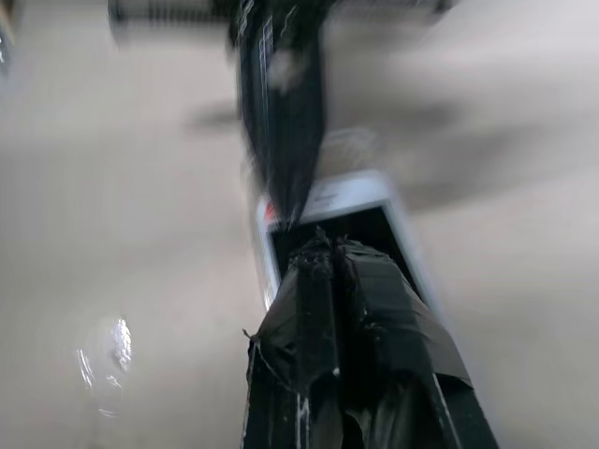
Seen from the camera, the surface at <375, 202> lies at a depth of 15.1 centimeters.
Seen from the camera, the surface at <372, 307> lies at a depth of 6.4 centimeters.
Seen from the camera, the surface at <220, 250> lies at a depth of 14.7 centimeters.
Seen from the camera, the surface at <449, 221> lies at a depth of 15.2 centimeters.
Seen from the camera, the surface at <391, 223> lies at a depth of 14.8 centimeters.
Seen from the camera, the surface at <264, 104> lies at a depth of 12.2 centimeters.
